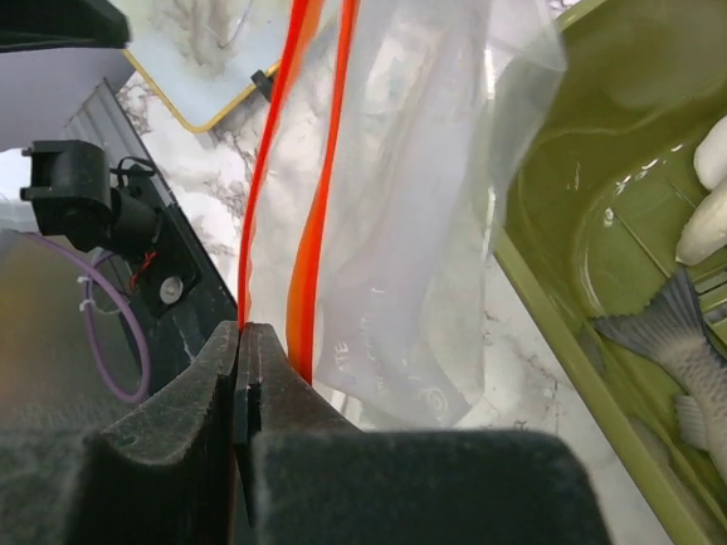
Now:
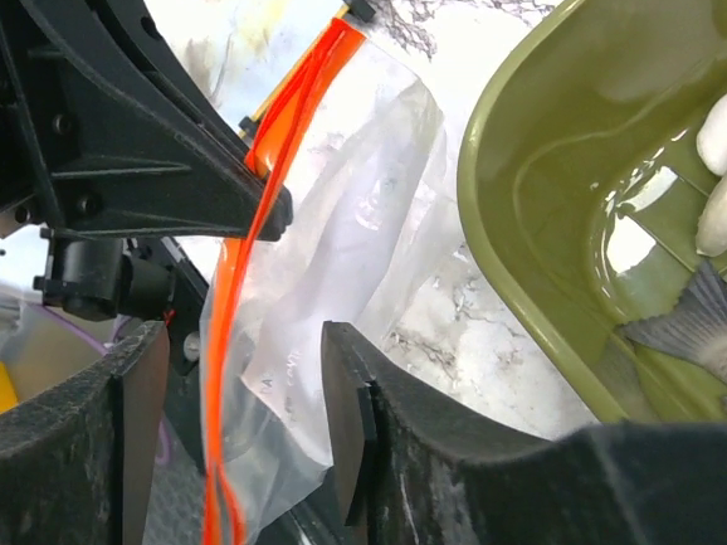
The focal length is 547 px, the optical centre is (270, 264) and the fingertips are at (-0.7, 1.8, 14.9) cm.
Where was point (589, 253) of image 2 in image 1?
[575, 246]
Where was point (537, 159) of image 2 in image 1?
[547, 141]
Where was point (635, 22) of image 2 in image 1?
[661, 25]
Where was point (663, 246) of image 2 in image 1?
[645, 249]
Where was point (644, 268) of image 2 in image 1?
[624, 268]
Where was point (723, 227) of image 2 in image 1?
[706, 236]
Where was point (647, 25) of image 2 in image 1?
[670, 32]
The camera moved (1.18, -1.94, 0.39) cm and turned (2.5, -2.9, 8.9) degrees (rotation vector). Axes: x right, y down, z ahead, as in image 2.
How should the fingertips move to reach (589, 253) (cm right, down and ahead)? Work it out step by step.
Same point in image 1: (575, 246)
Lens distortion: small
With the camera's turn undone = (575, 246) rotated by (-2.5, 2.9, -8.9) degrees = (607, 219)
Parallax in y = 219 - 253 = -34 px
Pixels from centre = 219 - 264 = -45 px
Depth = (focal length * move down - pixels from centre * move ahead) / parallax = (547 * (-1.94) - (-45) * 0.39) / (-34) = (-1061.18 - (-17.55)) / (-34) = -1043.63 / (-34) = 30.7 cm
Right of the camera: about 18.1 cm
Down from the camera: about -0.6 cm
From the fingertips = (right, down, depth) - fingertips = (18.1, -0.6, 30.7) - (-0.7, 1.8, 14.9) = (18.8, -2.4, 15.8) cm
Between the fingers? no
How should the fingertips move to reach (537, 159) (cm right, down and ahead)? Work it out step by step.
Same point in image 1: (547, 141)
Lens distortion: small
With the camera's turn undone = (547, 141) rotated by (-2.5, 2.9, -8.9) degrees = (558, 119)
Parallax in y = 119 - 159 = -40 px
Pixels from centre = 119 - 264 = -145 px
Depth = (focal length * move down - pixels from centre * move ahead) / parallax = (547 * (-1.94) - (-145) * 0.39) / (-40) = (-1061.18 - (-56.55)) / (-40) = -1004.63 / (-40) = 25.1 cm
Right of the camera = (x - centre x) * depth / focal length = (537 - 270) * 25.1 / 547 = 12.3 cm
Down from the camera = (y - centre y) * depth / focal length = (159 - 264) * 25.1 / 547 = -4.8 cm
From the fingertips = (right, down, depth) - fingertips = (12.3, -4.8, 25.1) - (-0.7, 1.8, 14.9) = (13.0, -6.6, 10.2) cm
Between the fingers? no
